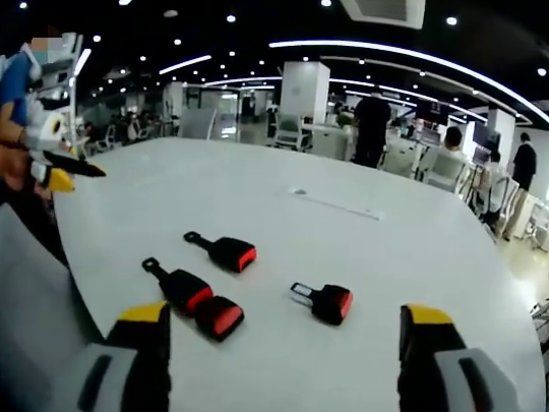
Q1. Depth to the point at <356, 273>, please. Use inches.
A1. 13.6 inches

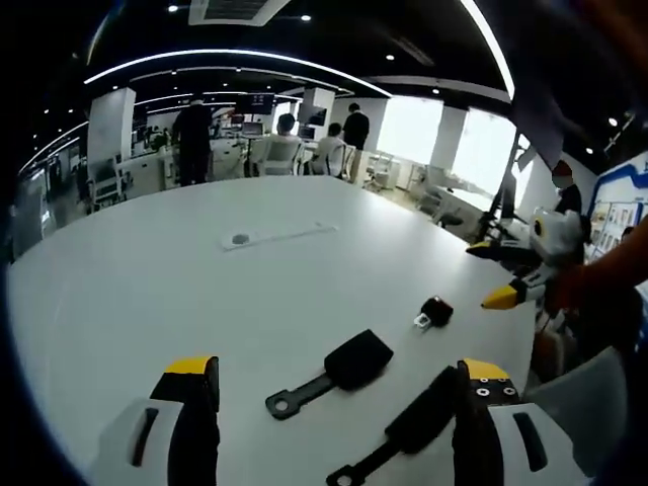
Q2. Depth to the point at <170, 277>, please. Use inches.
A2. 11.9 inches

